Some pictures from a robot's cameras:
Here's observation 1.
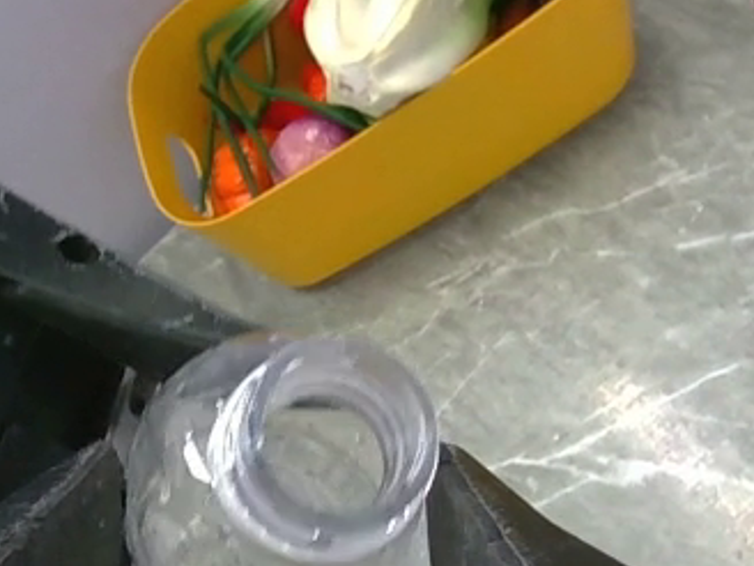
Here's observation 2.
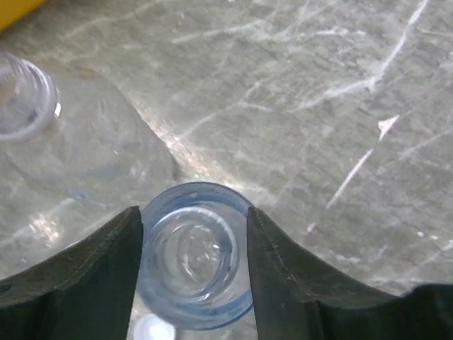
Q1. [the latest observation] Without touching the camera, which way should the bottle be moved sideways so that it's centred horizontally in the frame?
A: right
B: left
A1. A

